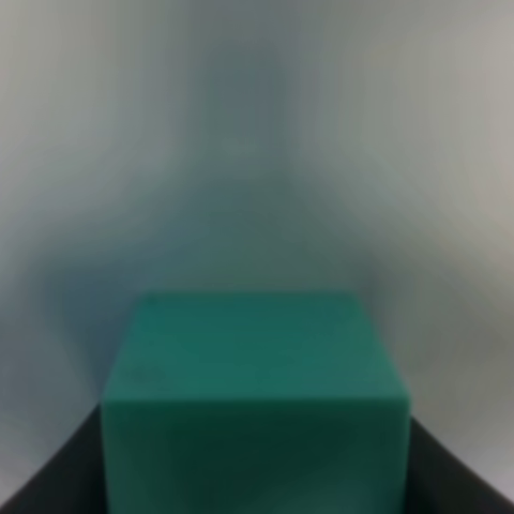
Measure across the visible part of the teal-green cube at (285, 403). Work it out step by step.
Actual span ≈ 4.3 cm
Endpoints: (102, 403), (409, 403)
Span in pixels = 409 − 102 = 307 px
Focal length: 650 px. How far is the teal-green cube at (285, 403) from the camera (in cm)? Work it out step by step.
Depth = focal length × actual span ÷ span in pixels = 650 × 4.3 ÷ 307 = 9.1 cm
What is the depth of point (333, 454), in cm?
9.0
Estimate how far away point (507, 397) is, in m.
0.138
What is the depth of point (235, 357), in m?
0.101
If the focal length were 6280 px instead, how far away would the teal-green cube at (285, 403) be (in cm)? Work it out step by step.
Depth = focal length × actual span ÷ span in pixels = 6280 × 4.3 ÷ 307 = 88.0 cm
